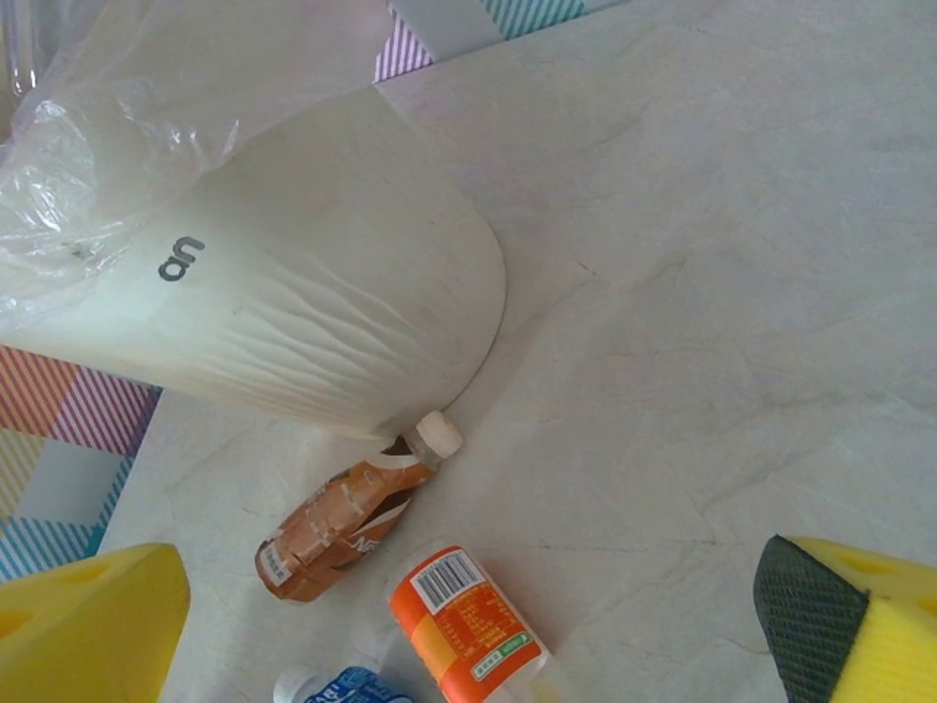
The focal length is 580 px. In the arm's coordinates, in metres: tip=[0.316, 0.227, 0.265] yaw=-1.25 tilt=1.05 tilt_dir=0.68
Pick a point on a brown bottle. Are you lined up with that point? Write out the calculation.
Brown bottle: at (327, 535)
Spot straight below the gripper: (740, 626)
Offset right in the image ≈ -0.233 m
Offset up in the image ≈ 0.062 m
Image right, in the arm's axes = (cos(yaw), sin(yaw)) = (cos(-1.25), sin(-1.25)) = (0.315, -0.949)
Image up, in the arm's axes = (-sin(yaw), cos(yaw)) = (0.949, 0.315)
Move = offset right × image right + offset up × image up = -0.233 × (0.315, -0.949) + 0.062 × (0.949, 0.315) = (-0.015, 0.241) m
Target = tip + move = (0.316, 0.227) + (-0.015, 0.241) = (0.301, 0.468) m
Length of the move = √((-0.015)² + 0.241²) = 0.241 m
Lined up (within 0.02 m)? 0.241 ≥ 0.02, so no
